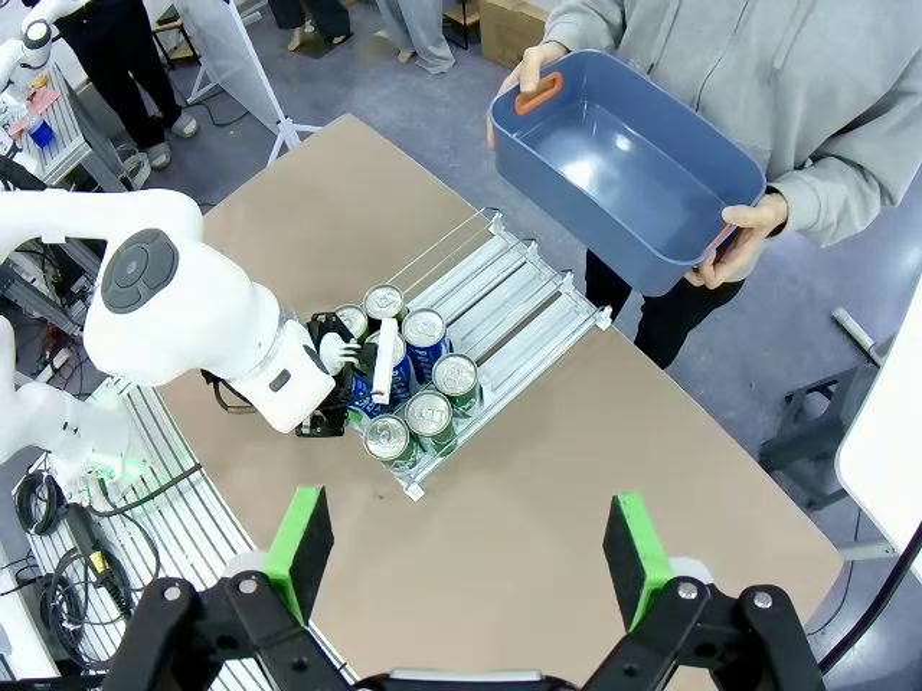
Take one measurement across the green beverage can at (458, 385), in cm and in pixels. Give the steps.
Actual size: about 4.5 cm
Opposite edges: (438, 391), (477, 381)
Apparent size = sqrt((477 - 438)^2 + (391 - 381)^2) = 40 px
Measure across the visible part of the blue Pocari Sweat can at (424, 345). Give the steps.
Actual size: about 4.9 cm
Opposite edges: (409, 350), (449, 339)
Apparent size = sqrt((449 - 409)^2 + (350 - 339)^2) = 41 px
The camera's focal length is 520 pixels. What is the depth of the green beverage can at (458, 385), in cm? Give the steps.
Depth = focal length * actual size / apparent size = 520 * 4.5 / 40 = 58.5 cm
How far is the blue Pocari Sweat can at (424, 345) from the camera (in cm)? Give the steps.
Depth = focal length * actual size / apparent size = 520 * 4.9 / 41 = 62.1 cm
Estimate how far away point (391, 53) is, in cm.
225.0
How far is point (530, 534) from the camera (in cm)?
64.2
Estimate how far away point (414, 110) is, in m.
2.086
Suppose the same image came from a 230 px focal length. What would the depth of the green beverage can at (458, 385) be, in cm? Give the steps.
Depth = focal length * actual size / apparent size = 230 * 4.5 / 40 = 25.9 cm
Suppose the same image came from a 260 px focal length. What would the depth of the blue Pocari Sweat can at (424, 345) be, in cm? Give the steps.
Depth = focal length * actual size / apparent size = 260 * 4.9 / 41 = 31.1 cm
